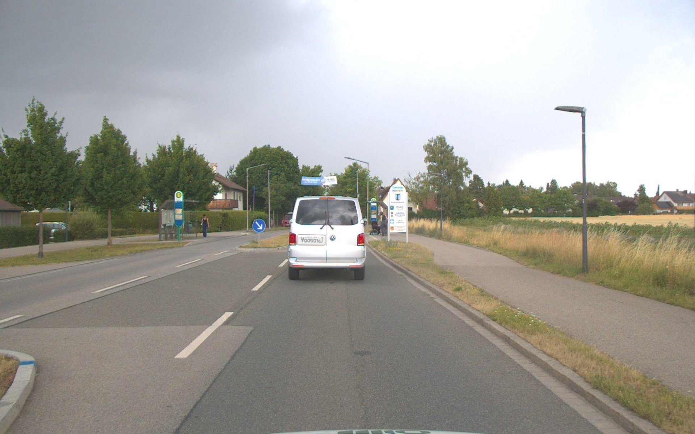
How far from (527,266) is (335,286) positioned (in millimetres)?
8080

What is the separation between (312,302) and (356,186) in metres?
65.6

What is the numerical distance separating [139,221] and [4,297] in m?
46.9

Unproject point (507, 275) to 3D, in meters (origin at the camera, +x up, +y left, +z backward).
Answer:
(-1.54, -4.01, -15.18)

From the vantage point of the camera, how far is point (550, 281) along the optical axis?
45.9 feet

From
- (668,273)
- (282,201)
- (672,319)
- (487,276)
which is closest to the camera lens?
(672,319)

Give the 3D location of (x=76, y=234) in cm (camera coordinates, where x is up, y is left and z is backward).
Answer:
(-139, 1886, -3979)

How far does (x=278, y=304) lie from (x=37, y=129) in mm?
19800

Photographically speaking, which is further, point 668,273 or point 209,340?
point 668,273

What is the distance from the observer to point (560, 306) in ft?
32.8

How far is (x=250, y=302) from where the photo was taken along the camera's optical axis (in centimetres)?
1035

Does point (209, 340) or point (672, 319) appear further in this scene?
point (672, 319)

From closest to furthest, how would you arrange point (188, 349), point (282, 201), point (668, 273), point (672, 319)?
point (188, 349) < point (672, 319) < point (668, 273) < point (282, 201)

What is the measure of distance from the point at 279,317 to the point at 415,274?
6.45 metres

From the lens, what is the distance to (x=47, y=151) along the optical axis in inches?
969

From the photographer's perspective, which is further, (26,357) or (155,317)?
(155,317)

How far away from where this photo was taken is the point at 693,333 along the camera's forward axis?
7.79 metres

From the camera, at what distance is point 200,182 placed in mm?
42415

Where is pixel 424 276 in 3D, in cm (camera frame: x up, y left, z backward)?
(-145, -169, -1396)

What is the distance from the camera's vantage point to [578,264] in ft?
52.0

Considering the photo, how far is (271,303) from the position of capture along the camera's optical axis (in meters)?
10.1

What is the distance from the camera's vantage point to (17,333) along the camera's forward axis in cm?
753

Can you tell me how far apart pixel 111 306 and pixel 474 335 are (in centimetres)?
605
